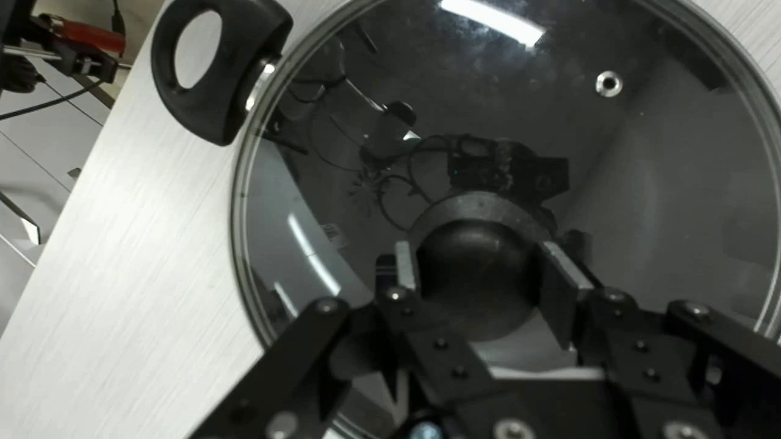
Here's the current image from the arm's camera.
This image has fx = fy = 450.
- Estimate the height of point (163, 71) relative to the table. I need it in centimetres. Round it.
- about 10 centimeters
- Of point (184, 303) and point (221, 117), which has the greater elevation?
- point (221, 117)
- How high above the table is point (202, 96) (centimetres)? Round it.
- about 10 centimeters
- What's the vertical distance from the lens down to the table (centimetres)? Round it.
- about 31 centimeters
